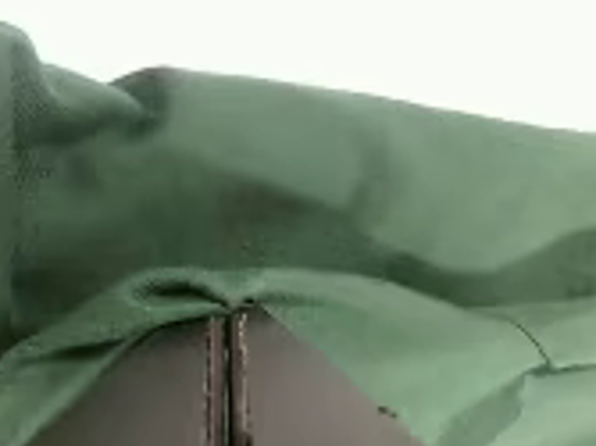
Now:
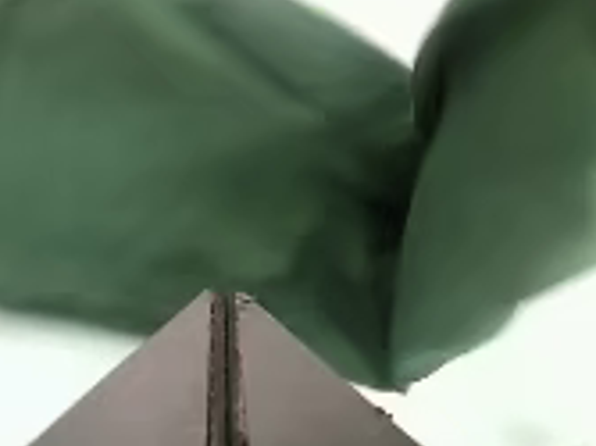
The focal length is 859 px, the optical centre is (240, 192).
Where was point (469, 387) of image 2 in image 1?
out of view
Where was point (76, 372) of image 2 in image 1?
out of view
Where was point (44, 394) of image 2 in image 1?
out of view
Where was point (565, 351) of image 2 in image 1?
out of view
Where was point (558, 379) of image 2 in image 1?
out of view
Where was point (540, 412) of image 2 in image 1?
out of view
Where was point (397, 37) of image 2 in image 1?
out of view
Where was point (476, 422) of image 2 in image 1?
out of view
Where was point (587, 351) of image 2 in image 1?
out of view
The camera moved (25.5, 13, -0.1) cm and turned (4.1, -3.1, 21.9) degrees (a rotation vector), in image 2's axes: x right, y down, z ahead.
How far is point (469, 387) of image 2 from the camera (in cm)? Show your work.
Match in image 1: out of view, so can't triangulate
Estimated depth ~ 52.2 cm
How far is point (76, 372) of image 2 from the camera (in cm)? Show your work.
Match in image 1: out of view, so can't triangulate
Estimated depth ~ 36.3 cm
